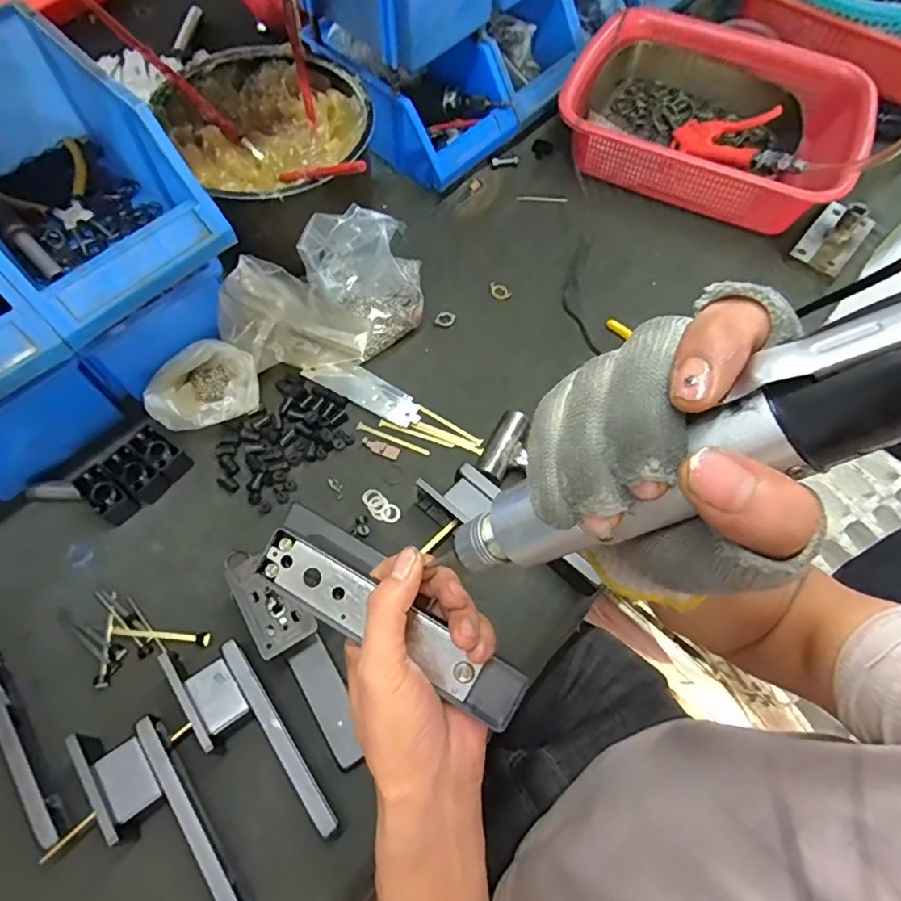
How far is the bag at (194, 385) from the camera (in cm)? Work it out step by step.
Opposite edges: (143, 392), (259, 392)
Real size ≈ 11.9 cm
Size in the image = 259 - 143 = 116 px
Focal length ≈ 550 px
Depth = focal length · real size / size in the image = 550 · 11.9 / 116 = 56.4 cm
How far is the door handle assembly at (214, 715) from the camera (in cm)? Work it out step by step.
Opposite edges: (221, 648), (328, 839)
Real size ≈ 17.2 cm
Size in the image = √((328 - 221)² + (839 - 648)²) = 219 px
Depth = focal length · real size / size in the image = 550 · 17.2 / 219 = 43.2 cm
